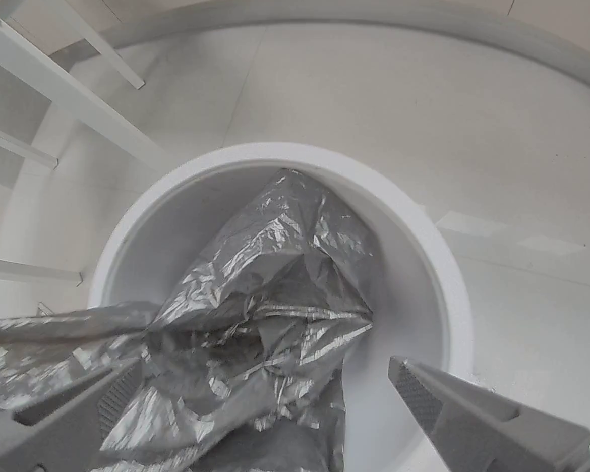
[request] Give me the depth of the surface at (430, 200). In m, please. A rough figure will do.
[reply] 0.37 m
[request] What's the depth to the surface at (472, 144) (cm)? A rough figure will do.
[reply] 37 cm
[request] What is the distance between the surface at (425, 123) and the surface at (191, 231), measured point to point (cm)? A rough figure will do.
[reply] 40 cm
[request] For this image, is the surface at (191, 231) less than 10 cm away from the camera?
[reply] Nope
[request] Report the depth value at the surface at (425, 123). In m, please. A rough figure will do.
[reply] 0.39 m
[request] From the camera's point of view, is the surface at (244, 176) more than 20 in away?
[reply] Nope
